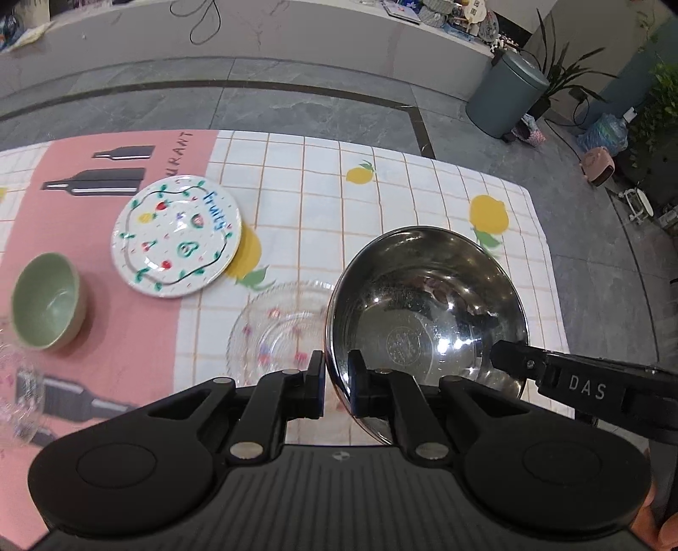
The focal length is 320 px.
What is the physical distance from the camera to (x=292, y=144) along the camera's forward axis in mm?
395

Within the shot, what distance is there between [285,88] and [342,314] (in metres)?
1.167

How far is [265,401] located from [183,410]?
0.080 ft

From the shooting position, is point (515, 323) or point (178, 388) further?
point (178, 388)

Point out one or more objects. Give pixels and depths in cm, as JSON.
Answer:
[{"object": "steel bowl", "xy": [428, 314], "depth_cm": 20.3}]

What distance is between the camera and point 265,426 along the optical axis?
0.227 ft

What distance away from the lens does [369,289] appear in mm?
190

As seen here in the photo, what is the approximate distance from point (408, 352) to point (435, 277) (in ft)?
0.170

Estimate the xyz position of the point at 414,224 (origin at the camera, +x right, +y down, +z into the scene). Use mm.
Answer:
(95, -76, 394)

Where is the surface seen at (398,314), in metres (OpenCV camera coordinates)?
(0.037, 0.020, 0.199)

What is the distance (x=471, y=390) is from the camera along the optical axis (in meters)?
0.089

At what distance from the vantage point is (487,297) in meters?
0.194

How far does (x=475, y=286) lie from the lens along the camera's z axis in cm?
19.7

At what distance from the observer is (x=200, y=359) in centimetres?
27.4

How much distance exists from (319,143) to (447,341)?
1.077 feet

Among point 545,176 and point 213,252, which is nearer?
point 213,252

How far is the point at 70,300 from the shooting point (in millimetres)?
240
